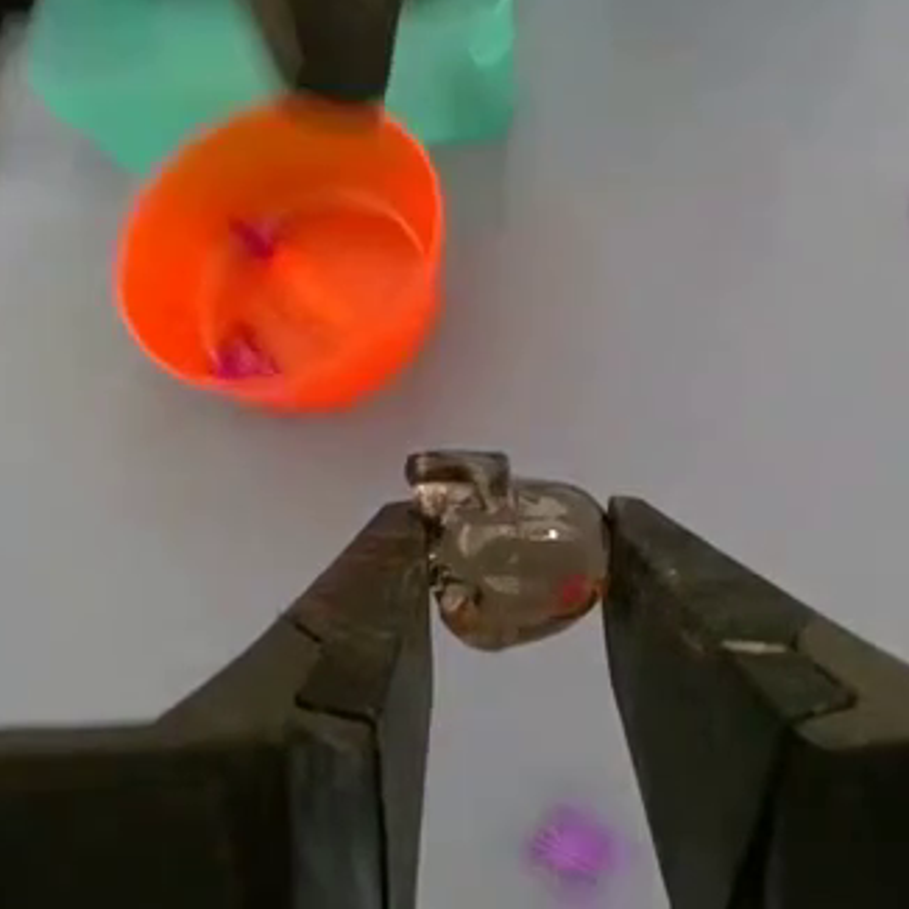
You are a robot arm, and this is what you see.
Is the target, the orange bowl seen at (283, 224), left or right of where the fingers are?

Left

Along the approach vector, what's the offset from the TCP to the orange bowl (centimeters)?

26.8 cm

